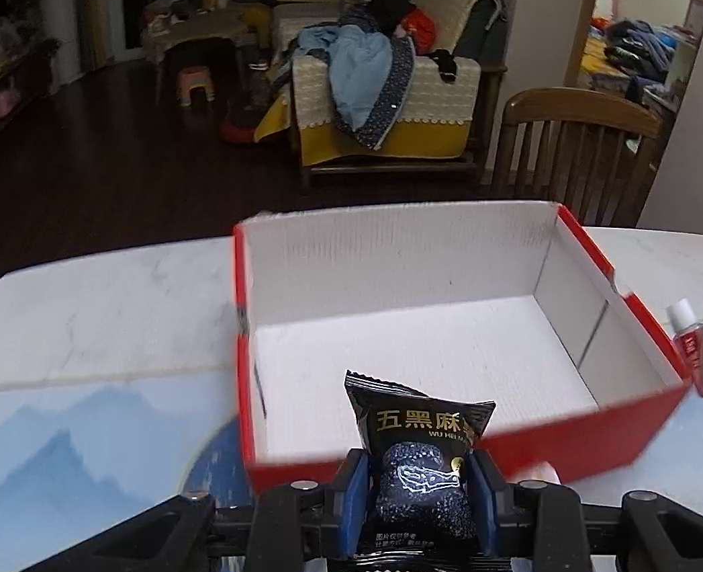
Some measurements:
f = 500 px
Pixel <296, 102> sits 6 feet from the camera.
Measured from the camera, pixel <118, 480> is 1 foot away.
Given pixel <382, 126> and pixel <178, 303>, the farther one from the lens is pixel <382, 126>.
